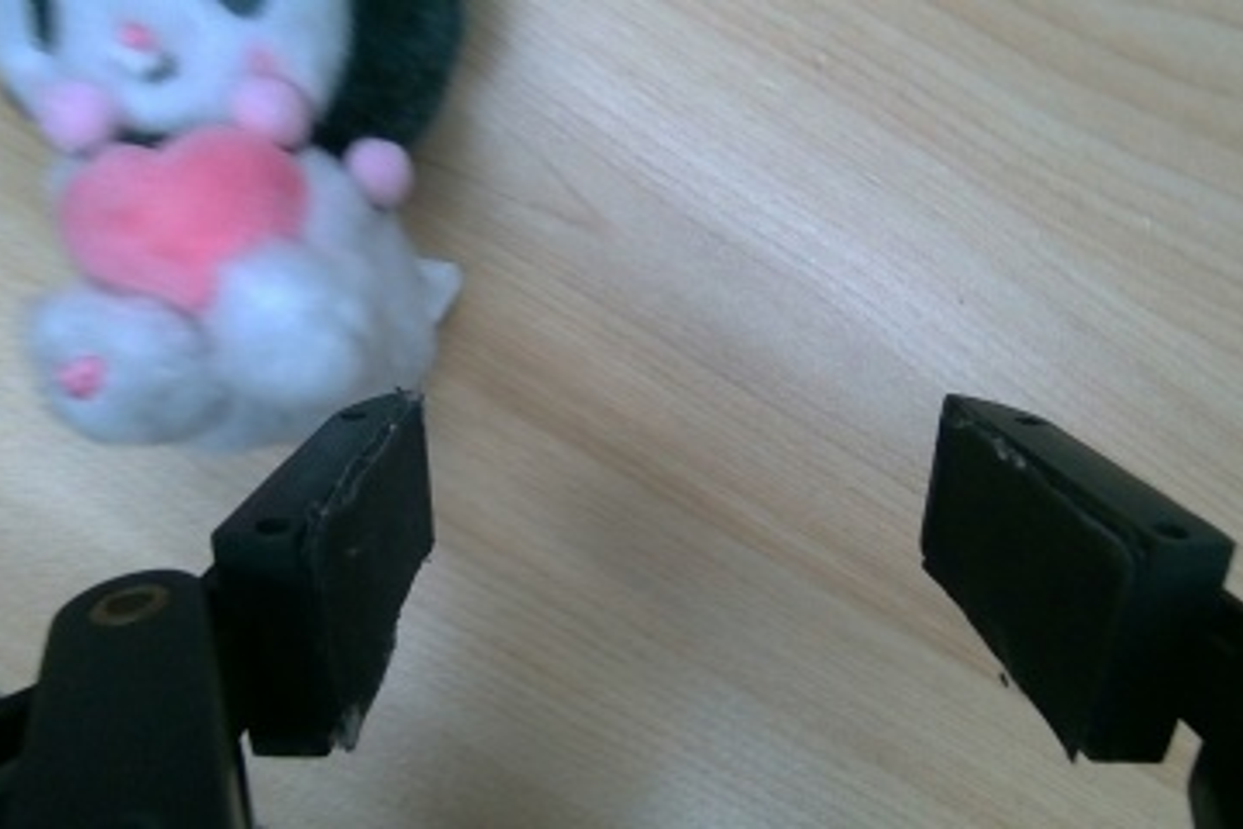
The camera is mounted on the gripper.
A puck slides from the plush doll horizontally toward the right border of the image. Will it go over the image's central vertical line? yes
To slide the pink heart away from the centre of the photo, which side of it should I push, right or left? right
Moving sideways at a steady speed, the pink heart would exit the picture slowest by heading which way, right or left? right
